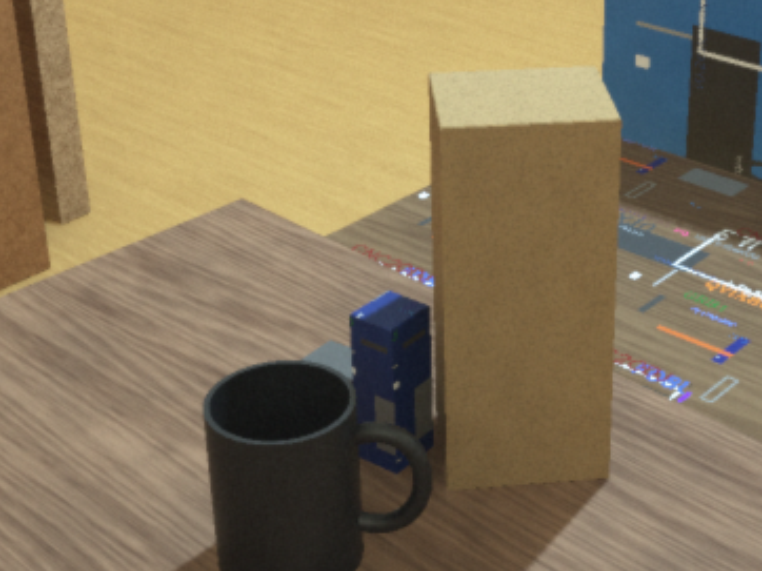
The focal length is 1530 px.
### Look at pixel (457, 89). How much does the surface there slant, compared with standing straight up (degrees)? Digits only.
90

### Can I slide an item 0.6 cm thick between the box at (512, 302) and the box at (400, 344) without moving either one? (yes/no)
No.

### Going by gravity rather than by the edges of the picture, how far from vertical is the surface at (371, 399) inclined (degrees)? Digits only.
0

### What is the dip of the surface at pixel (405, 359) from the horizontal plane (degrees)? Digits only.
90

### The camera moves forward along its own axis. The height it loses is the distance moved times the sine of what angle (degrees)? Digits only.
29

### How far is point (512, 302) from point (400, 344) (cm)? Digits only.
7.0

